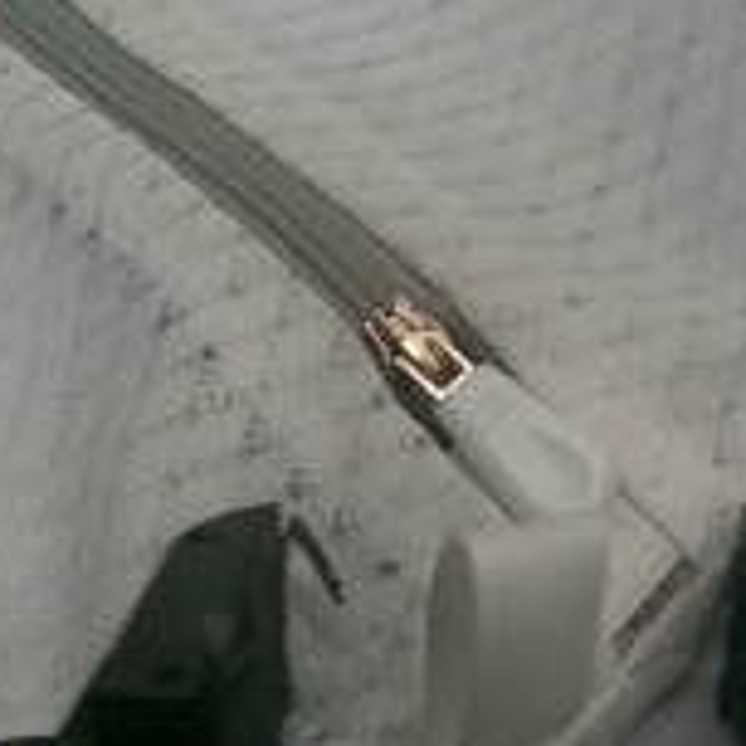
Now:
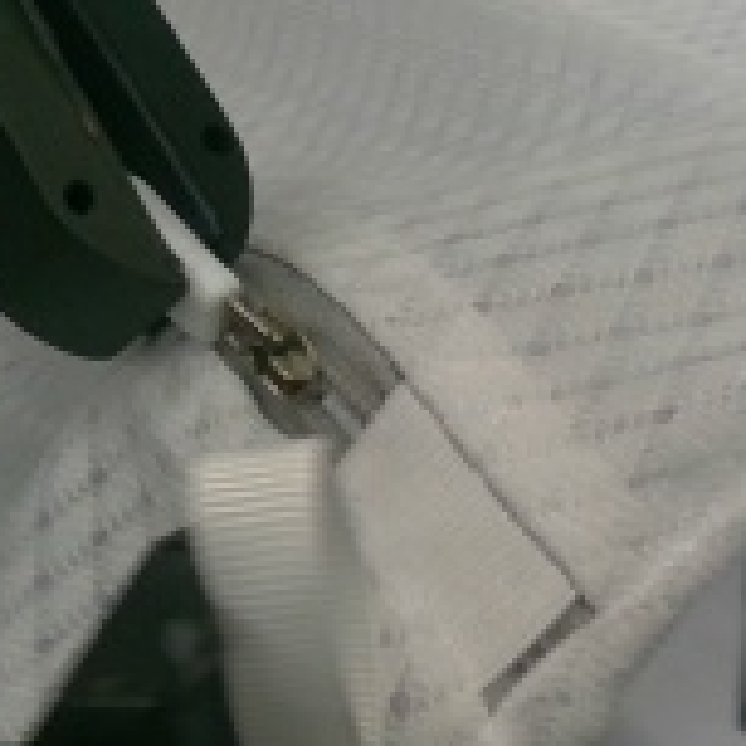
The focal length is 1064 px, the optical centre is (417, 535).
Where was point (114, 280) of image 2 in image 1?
moved
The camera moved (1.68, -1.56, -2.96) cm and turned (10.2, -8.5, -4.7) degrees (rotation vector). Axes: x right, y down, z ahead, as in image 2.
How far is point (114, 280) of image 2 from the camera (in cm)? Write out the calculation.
Match in image 1: it moved, so can't triangulate
Depth by eye: about 10.4 cm
